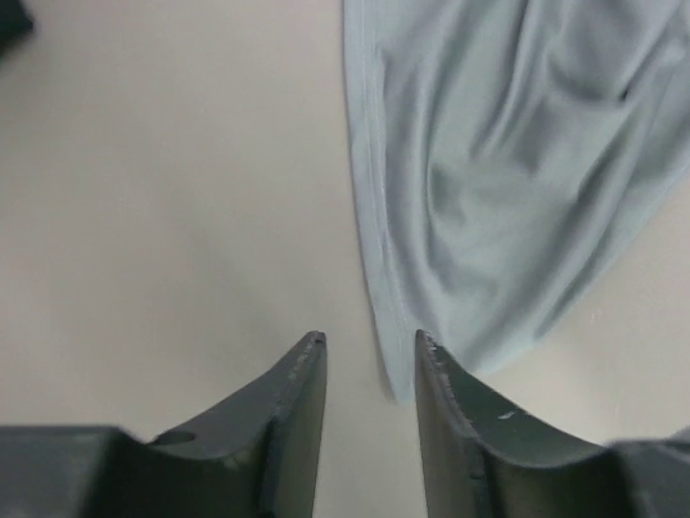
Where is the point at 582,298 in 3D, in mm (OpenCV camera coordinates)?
(148, 25, 304)

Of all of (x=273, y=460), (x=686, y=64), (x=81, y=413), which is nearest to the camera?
(x=273, y=460)

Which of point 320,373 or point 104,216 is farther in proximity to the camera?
point 104,216

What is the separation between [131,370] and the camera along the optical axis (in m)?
0.338

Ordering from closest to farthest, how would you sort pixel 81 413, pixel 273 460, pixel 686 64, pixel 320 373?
pixel 273 460
pixel 320 373
pixel 686 64
pixel 81 413

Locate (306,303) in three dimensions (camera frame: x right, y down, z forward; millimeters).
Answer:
(-24, 29, 323)

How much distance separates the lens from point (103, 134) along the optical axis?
333mm

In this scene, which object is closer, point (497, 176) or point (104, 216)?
point (497, 176)

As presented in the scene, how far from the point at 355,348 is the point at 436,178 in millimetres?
119

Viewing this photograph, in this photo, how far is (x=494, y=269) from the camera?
1.012 feet

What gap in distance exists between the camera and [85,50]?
33.3 cm

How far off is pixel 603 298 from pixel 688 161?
0.315ft

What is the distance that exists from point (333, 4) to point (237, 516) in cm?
31.8

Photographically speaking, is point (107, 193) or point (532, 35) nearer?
point (532, 35)

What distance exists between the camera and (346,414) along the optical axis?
32.3 centimetres

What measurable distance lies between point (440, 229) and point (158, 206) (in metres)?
0.182

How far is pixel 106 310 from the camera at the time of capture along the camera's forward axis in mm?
338

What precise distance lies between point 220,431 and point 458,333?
0.253 m

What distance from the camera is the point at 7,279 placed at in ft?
1.132

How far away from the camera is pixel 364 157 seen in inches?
12.38

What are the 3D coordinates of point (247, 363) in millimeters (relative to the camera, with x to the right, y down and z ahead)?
(-64, 68, 329)

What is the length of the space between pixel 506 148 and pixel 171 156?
0.211 metres

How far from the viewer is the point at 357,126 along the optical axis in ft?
1.031
